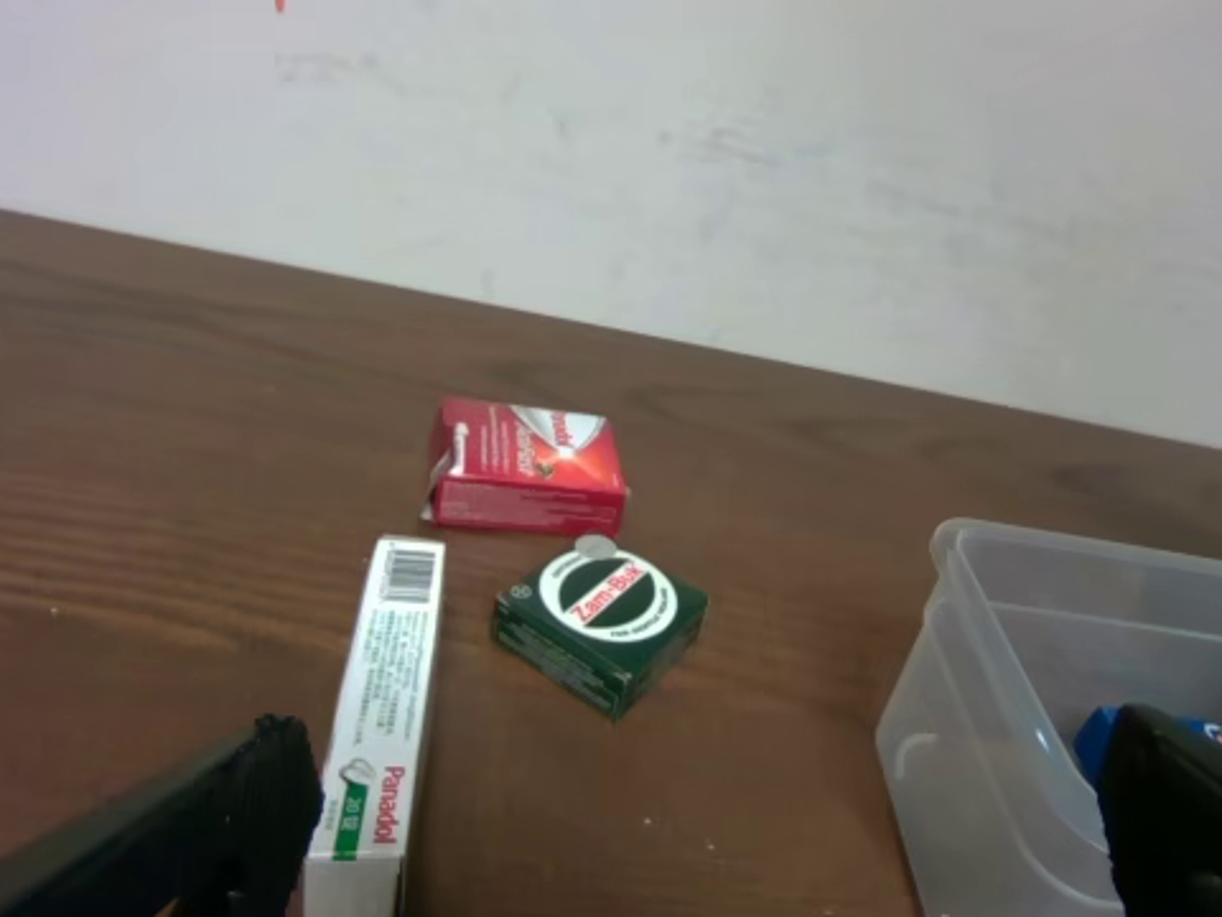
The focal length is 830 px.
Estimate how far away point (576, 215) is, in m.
0.567
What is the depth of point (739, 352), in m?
0.628
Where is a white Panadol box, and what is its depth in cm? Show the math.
Pixel: (380, 724)
Edges: (333, 721), (423, 738)
Size in the image = sqrt((423 - 333)**2 + (738 - 721)**2) = 92 px
True size ~ 2.5 cm
Depth = focal length * true size / size in the image = 830 * 2.5 / 92 = 22.6 cm
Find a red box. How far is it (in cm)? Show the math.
Pixel: (525, 459)
Edges: (434, 459), (624, 479)
Size in the image = sqrt((624 - 434)**2 + (479 - 459)**2) = 191 px
True size ~ 8.8 cm
Depth = focal length * true size / size in the image = 830 * 8.8 / 191 = 38.2 cm
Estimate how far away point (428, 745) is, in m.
0.284
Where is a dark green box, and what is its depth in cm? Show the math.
Pixel: (599, 620)
Edges: (535, 574), (670, 664)
Size in the image = sqrt((670 - 535)**2 + (664 - 574)**2) = 162 px
True size ~ 6.5 cm
Depth = focal length * true size / size in the image = 830 * 6.5 / 162 = 33.3 cm
